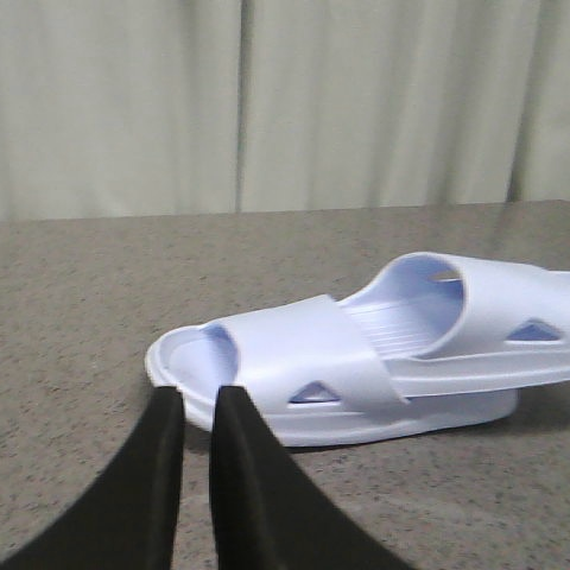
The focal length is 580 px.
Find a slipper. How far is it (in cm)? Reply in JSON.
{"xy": [430, 349], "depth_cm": 32.2}
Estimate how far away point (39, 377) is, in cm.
37.5
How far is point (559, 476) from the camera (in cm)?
33.1
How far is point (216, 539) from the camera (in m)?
0.101
